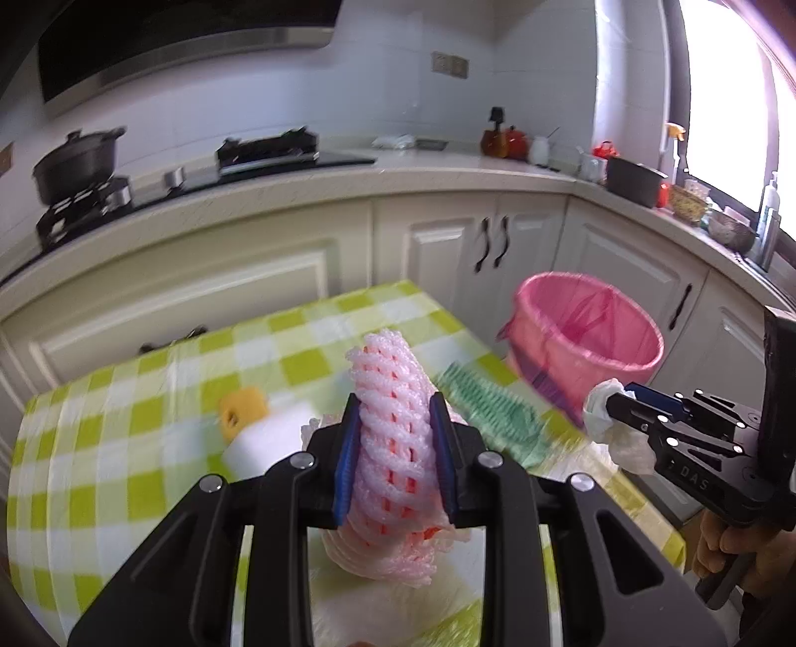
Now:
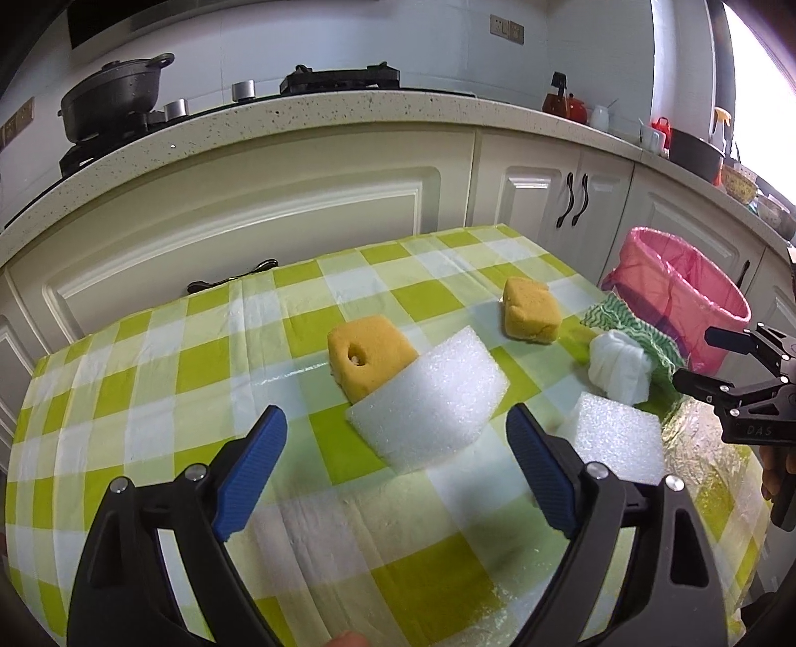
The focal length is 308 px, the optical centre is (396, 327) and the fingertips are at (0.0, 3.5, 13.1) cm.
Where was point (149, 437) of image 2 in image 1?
[112, 467]
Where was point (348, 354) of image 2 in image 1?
[228, 416]
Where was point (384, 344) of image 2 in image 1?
[250, 410]
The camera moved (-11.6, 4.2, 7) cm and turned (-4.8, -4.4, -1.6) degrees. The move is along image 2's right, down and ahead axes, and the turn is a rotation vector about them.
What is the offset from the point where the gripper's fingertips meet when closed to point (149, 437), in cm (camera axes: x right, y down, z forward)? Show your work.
In image 1: (112, 467)
Lens distortion: too large to triangulate
Depth: about 17.5 cm
Right of the camera: about -19.7 cm
Down from the camera: about 8.8 cm
From the fingertips = (right, down, depth) - fingertips = (-19.7, 8.8, 17.5) - (0.0, 3.5, 13.1) = (-19.7, 5.3, 4.4) cm
Between the fingers? no
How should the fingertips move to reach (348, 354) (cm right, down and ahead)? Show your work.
In image 1: (228, 416)
Lens distortion: too large to triangulate
Depth: about 21.1 cm
Right of the camera = (x - centre x) * depth / focal length = (348 - 396) * 21.1 / 308 = -3.3 cm
Down from the camera = (y - centre y) * depth / focal length = (354 - 327) * 21.1 / 308 = 1.8 cm
From the fingertips = (right, down, depth) - fingertips = (-3.3, 1.8, 21.1) - (0.0, 3.5, 13.1) = (-3.3, -1.7, 8.0) cm
Between the fingers? no
